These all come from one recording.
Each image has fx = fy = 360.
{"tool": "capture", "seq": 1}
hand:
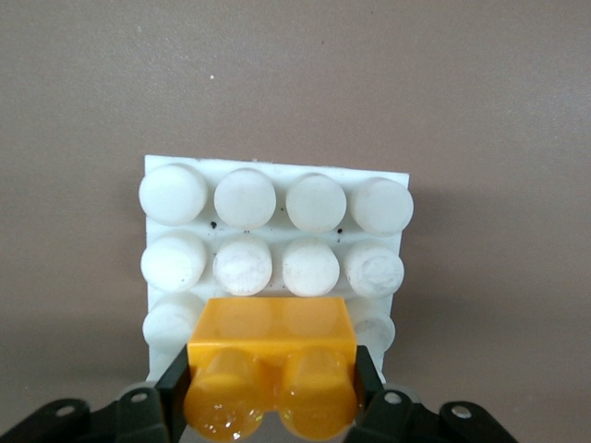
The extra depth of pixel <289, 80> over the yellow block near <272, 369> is 4.2 cm.
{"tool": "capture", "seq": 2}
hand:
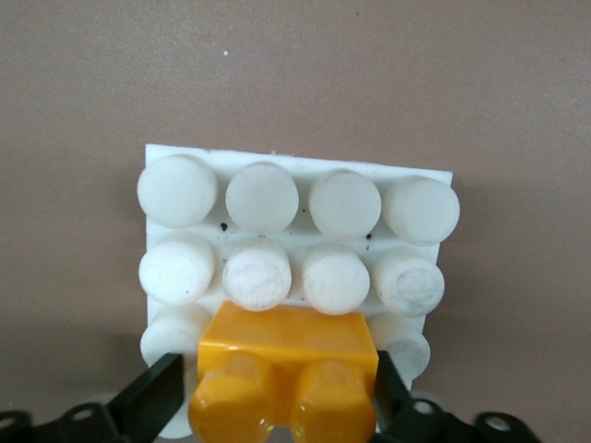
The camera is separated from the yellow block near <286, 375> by 12.6 cm.
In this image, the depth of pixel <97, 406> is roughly 10.6 cm.
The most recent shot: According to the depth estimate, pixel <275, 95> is 14.7 cm from the camera.
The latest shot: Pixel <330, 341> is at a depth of 13.2 cm.
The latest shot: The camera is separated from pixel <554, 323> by 18.2 cm.
